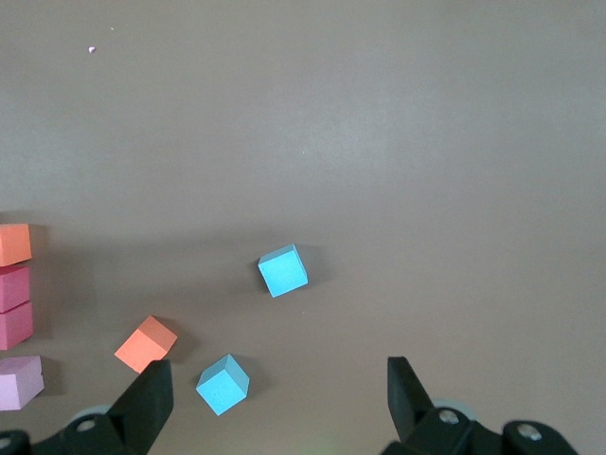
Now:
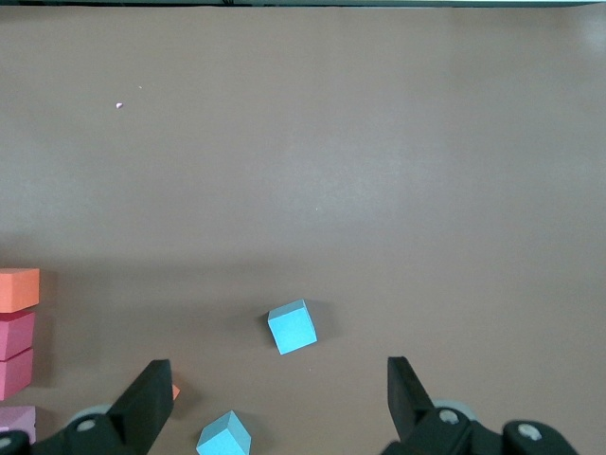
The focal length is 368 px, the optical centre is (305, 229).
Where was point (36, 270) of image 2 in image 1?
[24, 225]
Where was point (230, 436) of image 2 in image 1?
[228, 377]
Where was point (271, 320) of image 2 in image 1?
[261, 265]
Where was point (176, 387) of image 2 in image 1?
[174, 335]
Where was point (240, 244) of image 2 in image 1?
[227, 190]
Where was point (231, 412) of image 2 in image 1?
[228, 355]
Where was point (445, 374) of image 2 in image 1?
[436, 312]
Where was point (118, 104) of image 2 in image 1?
[91, 48]
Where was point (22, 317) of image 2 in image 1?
[15, 271]
